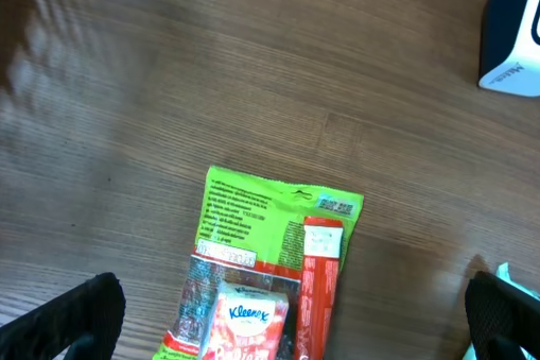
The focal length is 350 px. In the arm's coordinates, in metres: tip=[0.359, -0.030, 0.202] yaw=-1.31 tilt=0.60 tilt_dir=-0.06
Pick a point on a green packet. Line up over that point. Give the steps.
Green packet: at (257, 207)
Going straight down, the gripper lands at: (245, 235)
Error right in the image ≈ 0.009 m
Error up in the image ≈ 0.023 m
Image right, in the arm's axes = (cos(yaw), sin(yaw)) = (cos(-1.31), sin(-1.31)) = (0.258, -0.966)
Image up, in the arm's axes = (-sin(yaw), cos(yaw)) = (0.966, 0.258)
Move = error right × image right + error up × image up = 0.009 × (0.258, -0.966) + 0.023 × (0.966, 0.258) = (0.025, -0.003) m
Goal = tip + move = (0.359, -0.030) + (0.025, -0.003) = (0.384, -0.033) m
Distance to move = √(0.025² + (-0.003)²) = 0.025 m
Already lined up (within 0.02 m)? 0.025 ≥ 0.02, so no
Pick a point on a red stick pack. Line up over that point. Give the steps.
Red stick pack: at (318, 275)
Going straight down, the gripper lands at: (245, 235)
Error right in the image ≈ 0.060 m
Error up in the image ≈ -0.032 m
Image right, in the arm's axes = (cos(yaw), sin(yaw)) = (cos(-1.31), sin(-1.31)) = (0.258, -0.966)
Image up, in the arm's axes = (-sin(yaw), cos(yaw)) = (0.966, 0.258)
Move = error right × image right + error up × image up = 0.060 × (0.258, -0.966) + (-0.032) × (0.966, 0.258) = (-0.015, -0.066) m
Goal = tip + move = (0.359, -0.030) + (-0.015, -0.066) = (0.344, -0.096) m
Distance to move = √((-0.015)² + (-0.066)²) = 0.068 m
Already lined up (within 0.02 m)? 0.068 ≥ 0.02, so no
